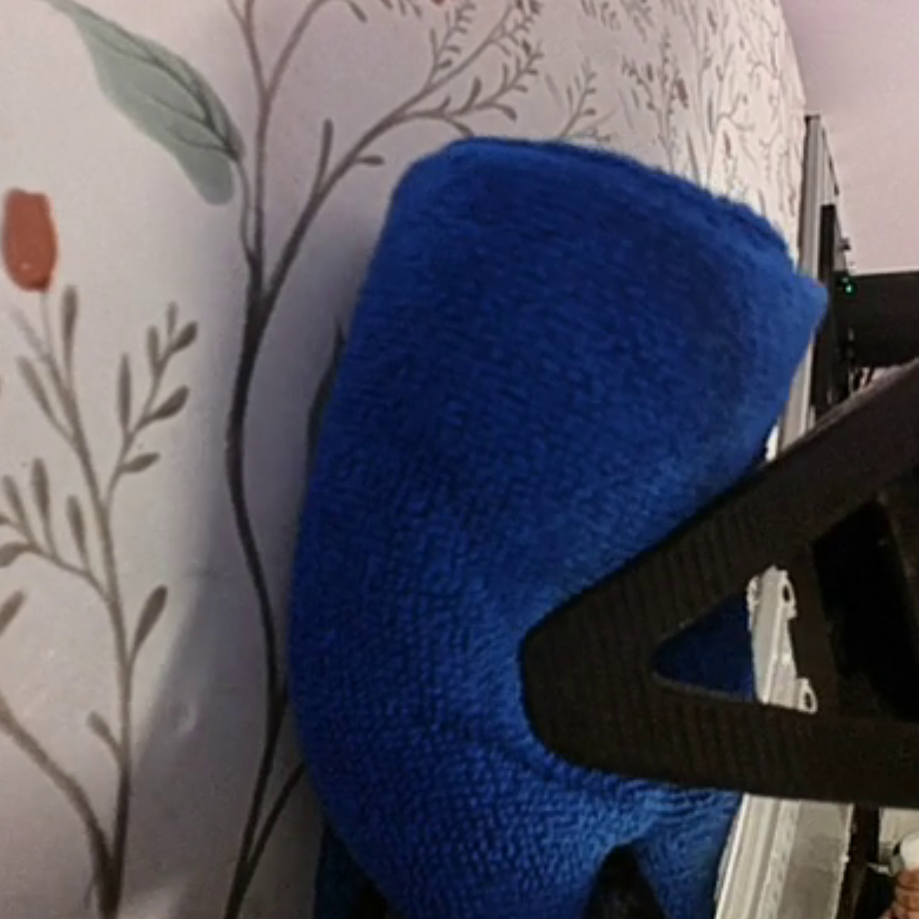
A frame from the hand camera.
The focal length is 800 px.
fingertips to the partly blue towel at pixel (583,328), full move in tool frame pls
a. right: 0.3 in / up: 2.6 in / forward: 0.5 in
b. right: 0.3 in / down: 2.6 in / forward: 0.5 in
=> a.
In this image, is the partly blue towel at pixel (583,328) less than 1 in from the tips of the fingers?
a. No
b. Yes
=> a.
